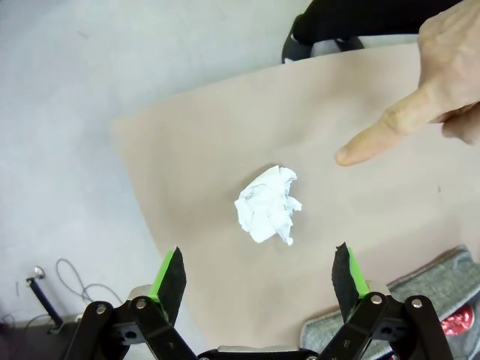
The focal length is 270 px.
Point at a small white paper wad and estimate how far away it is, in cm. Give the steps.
Location: (269, 205)
Opposite edges: (258, 242), (278, 165)
Size in pixels = √((278 - 258)² + (242 - 165)²) = 80 px
Physical size ≈ 6.7 cm
Distance from the camera = focal length × physical size / size in pixels = 270 × 6.7 / 80 = 22.6 cm
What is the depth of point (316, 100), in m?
0.23
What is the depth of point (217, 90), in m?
0.23
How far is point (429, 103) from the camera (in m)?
0.13
